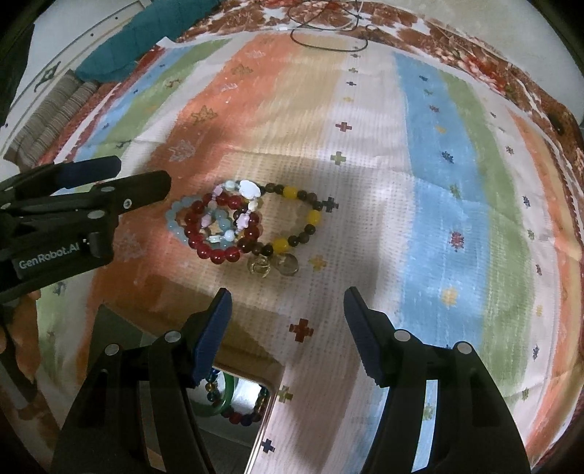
### Is the point at column 367, row 148 further back in the scene than the point at column 186, row 414? Return a boolean.
True

### For this image, determine the depth of the point at column 256, row 277. Report lengths in mm.
Approximately 186 millimetres.

### The point at column 443, row 94 is it farther from camera than the point at column 448, row 338? Return a boolean.
True

### i need the depth for the point at column 352, row 284
Report lengths in mm.
Approximately 179 millimetres.

